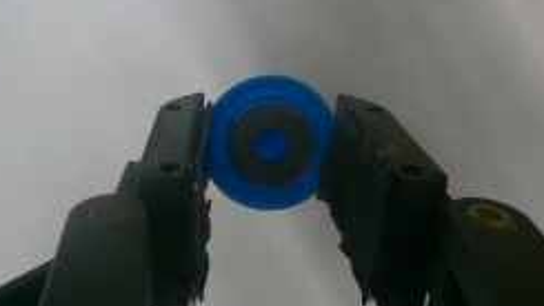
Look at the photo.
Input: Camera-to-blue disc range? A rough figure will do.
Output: 8 centimeters or so.
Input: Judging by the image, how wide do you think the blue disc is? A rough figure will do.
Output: Around 2 centimeters, I'd say.
